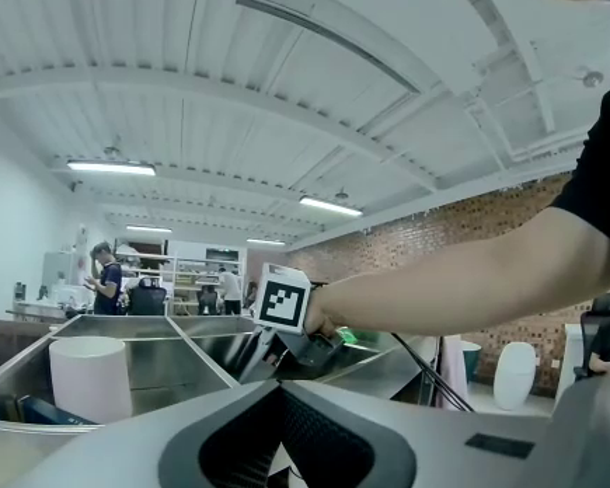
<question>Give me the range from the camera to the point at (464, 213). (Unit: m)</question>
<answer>About 2.358 meters.</answer>
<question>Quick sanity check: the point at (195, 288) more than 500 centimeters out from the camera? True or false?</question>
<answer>False.</answer>
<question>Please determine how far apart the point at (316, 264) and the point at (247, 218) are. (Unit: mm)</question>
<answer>About 1882 millimeters.</answer>
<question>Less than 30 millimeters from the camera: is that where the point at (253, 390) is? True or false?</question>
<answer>False.</answer>
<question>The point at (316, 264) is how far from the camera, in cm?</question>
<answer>About 494.6 centimeters.</answer>
